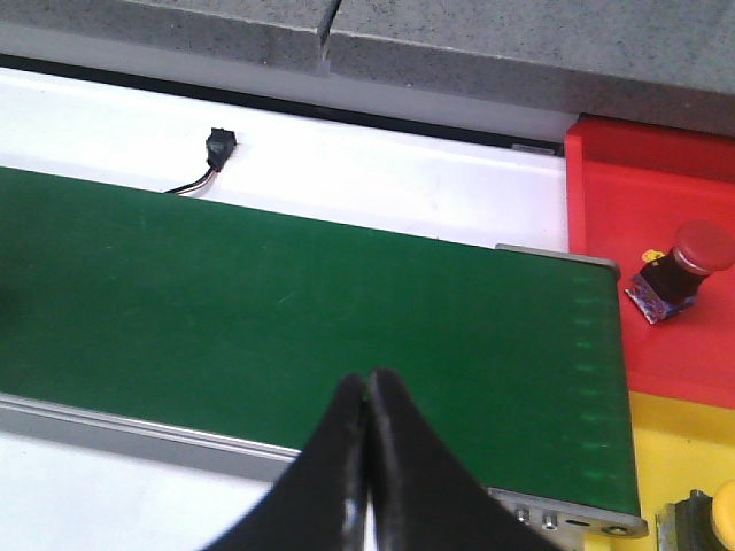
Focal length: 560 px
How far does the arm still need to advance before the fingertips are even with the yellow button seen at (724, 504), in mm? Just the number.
117
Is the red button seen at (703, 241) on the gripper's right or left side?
right
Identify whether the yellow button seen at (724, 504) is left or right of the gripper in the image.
right
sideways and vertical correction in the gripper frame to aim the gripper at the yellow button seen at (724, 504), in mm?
168 right and 133 down
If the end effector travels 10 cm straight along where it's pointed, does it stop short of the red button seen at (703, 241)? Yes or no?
Yes.
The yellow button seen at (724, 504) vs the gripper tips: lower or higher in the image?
Lower.
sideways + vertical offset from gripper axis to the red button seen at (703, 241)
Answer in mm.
211 right and 44 down
